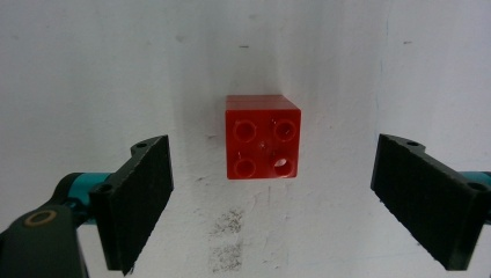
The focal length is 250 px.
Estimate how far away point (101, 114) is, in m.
0.134
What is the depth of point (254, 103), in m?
0.113
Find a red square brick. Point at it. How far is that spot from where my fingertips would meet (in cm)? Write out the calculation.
Where the fingertips would meet: pixel (265, 153), depth ~ 11.2 cm
Red square brick: pixel (263, 136), depth ~ 10.4 cm
Ahead = object depth - fingertip depth = 10.4 - 11.2 = -0.8 cm
Right of the fingertips ~ -0.1 cm
Down from the fingertips ~ -0.8 cm
Distance = sqrt(ahead**2 + right**2 + down**2) = sqrt((-0.8)**2 + (-0.1)**2 + (-0.8)**2) = 1.1 cm
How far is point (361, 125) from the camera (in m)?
0.146
